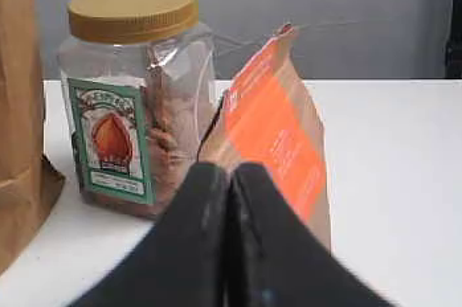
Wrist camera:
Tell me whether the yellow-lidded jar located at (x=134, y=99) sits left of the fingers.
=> Yes
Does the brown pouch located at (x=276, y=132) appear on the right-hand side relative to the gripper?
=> Yes
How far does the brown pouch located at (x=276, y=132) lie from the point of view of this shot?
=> 32.6 cm
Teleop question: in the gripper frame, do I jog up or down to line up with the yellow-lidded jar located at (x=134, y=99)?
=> Down
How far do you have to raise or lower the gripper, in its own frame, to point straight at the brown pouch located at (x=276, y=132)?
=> Down 7.4 cm
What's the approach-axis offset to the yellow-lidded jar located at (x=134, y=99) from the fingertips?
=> 32.3 cm
